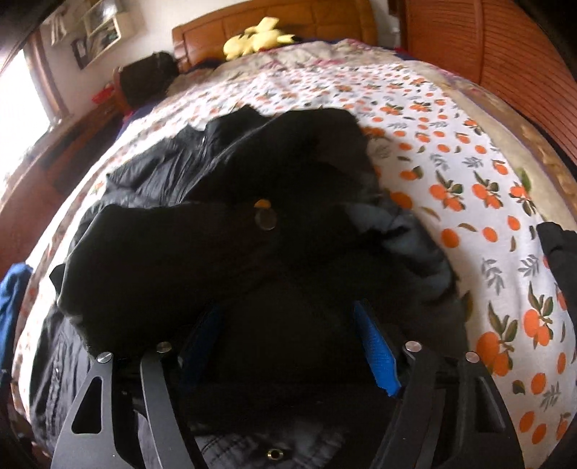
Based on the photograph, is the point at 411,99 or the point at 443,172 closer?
the point at 443,172

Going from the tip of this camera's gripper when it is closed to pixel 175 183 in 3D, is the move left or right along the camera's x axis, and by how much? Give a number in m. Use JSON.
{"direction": "left", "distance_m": 0.169}

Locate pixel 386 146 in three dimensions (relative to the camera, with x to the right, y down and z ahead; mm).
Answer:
(134, -137, 264)

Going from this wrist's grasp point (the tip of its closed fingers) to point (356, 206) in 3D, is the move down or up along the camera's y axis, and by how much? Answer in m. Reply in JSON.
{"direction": "up", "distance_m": 0.063}

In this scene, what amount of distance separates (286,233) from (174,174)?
0.253 metres

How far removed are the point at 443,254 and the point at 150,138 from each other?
69.3cm

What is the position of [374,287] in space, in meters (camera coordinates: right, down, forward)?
(0.057, 0.028, 0.139)

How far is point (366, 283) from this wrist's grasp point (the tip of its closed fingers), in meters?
0.054

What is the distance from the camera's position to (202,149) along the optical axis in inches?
12.48

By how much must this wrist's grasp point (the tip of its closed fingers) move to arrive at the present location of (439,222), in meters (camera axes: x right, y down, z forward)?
(0.145, -0.059, 0.051)

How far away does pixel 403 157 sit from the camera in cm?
24.4

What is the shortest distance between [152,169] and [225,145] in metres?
0.146

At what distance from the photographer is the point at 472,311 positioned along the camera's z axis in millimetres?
127

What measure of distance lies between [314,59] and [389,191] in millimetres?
1048

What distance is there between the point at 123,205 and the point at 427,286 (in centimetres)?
38.1

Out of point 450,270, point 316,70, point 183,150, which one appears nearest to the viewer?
point 450,270

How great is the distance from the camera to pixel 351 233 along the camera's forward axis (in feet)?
0.493

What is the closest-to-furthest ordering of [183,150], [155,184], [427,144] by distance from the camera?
[427,144]
[155,184]
[183,150]

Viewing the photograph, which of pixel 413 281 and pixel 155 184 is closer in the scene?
pixel 413 281

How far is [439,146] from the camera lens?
244 mm

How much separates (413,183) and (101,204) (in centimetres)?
48.5

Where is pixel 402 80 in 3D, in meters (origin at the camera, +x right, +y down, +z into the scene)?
(0.307, -0.449, 0.420)

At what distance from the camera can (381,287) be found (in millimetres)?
138

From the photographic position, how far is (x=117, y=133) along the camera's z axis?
1.036m

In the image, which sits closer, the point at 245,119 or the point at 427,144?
the point at 427,144

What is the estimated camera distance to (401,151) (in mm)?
252

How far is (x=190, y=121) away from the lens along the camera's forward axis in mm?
491
